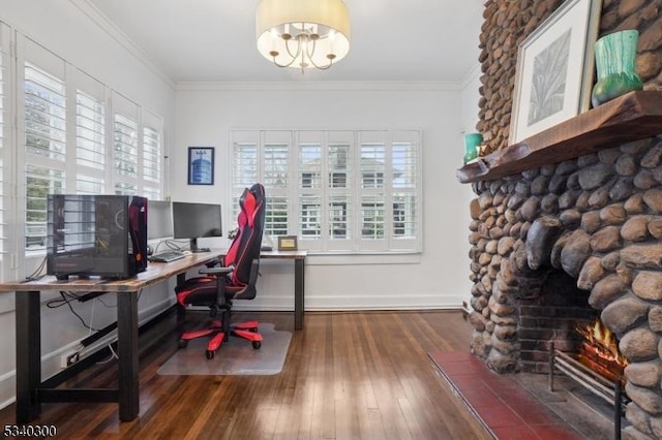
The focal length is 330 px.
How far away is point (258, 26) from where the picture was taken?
195 centimetres

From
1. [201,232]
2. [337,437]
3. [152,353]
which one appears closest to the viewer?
[337,437]

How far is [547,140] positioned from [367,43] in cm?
219

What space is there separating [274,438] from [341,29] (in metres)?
2.30

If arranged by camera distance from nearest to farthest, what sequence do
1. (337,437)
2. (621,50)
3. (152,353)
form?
(621,50), (337,437), (152,353)

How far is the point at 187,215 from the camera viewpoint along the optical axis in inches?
132

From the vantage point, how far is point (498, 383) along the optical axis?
6.91 ft

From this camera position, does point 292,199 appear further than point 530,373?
Yes

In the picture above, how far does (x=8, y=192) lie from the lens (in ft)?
6.18

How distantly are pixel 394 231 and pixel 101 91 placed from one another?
3.15 m

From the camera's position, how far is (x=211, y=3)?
8.09ft

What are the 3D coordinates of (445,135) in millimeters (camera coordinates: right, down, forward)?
(1379, -1017, 3926)

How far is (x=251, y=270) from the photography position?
277 centimetres

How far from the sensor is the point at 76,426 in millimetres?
1756

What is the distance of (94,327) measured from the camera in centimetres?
259

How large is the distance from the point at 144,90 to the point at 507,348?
155 inches

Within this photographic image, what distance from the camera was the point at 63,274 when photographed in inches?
73.1

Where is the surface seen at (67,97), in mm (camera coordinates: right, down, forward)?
(-1877, -874, 2320)

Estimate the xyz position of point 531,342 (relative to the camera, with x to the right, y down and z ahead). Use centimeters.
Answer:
(136, 83, 221)

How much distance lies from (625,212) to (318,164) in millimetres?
2987

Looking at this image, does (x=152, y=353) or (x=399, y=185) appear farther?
(x=399, y=185)

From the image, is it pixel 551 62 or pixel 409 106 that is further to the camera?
pixel 409 106

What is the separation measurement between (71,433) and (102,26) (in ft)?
9.56
